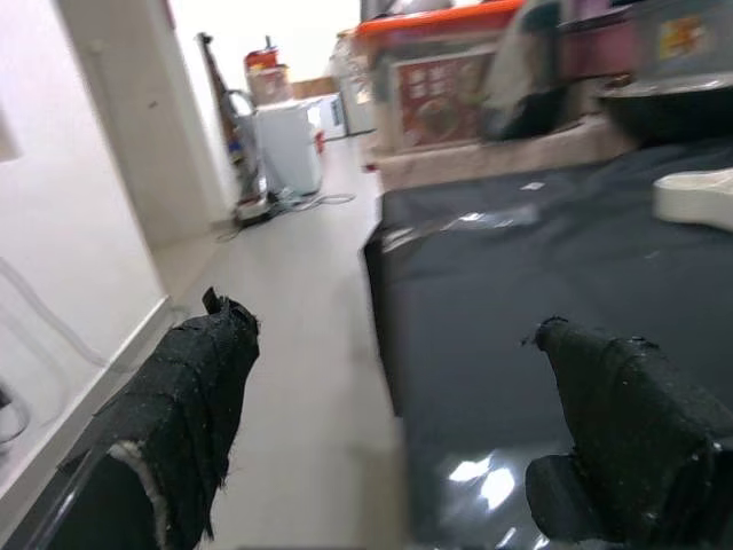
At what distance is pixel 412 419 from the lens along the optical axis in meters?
0.27

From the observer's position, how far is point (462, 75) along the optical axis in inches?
39.80

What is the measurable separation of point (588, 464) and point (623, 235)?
43.1cm

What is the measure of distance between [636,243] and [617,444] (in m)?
0.42

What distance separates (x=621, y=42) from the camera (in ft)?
3.11

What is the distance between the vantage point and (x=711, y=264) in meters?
0.38

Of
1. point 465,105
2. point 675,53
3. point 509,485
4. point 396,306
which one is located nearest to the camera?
point 509,485

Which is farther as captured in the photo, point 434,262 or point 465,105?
point 465,105

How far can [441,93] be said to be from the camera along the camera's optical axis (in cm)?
102.7

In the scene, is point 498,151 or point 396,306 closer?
point 396,306

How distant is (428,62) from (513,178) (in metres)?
0.42

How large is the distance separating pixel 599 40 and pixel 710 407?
46.66 inches

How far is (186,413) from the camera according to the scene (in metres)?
0.07

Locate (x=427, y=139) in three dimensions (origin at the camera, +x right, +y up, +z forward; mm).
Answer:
(128, 312, 1065)

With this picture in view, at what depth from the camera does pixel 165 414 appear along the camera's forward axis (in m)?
0.06

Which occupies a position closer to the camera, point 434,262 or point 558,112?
point 434,262

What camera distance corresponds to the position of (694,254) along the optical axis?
397 millimetres

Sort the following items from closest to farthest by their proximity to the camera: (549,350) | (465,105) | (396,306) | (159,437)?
(159,437) < (549,350) < (396,306) < (465,105)

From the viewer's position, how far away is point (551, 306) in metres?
0.35

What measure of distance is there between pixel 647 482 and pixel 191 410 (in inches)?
2.68

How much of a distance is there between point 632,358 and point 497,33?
42.20 inches

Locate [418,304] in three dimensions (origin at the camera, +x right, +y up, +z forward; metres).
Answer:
(0.039, -0.023, 0.391)

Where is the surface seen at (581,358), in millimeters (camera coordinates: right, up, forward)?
(40, -15, 89)
